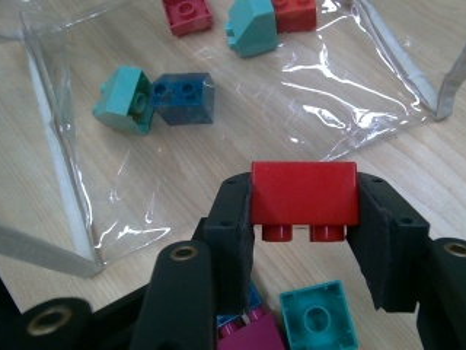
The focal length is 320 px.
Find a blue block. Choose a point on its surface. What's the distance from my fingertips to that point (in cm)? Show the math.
Where the fingertips would meet: at (299, 193), depth: about 11.2 cm
Blue block: at (315, 308), depth: about 15.8 cm
Forward = object depth - fingertip depth = 15.8 - 11.2 = 4.6 cm
Right of the fingertips: about 1.1 cm
Down from the fingertips: about 6.0 cm
Straight-line distance = sqrt(forward^2 + right^2 + down^2) = sqrt(4.6^2 + 1.1^2 + 6.0^2) = 7.6 cm
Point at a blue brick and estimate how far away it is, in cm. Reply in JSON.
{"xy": [121, 110], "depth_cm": 18.6}
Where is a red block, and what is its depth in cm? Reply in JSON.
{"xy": [184, 19], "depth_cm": 23.5}
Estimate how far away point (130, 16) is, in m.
0.250
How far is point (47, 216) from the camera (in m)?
0.202
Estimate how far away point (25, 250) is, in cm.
13.8
